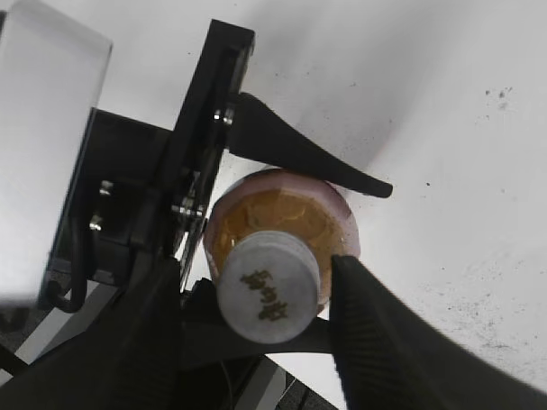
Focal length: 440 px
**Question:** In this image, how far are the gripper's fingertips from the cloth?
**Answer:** This photo doesn't show any cloth.

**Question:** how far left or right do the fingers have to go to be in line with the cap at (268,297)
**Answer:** 0.3 centimetres to the right

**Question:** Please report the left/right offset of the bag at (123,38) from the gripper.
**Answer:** The camera can't see the bag from here.

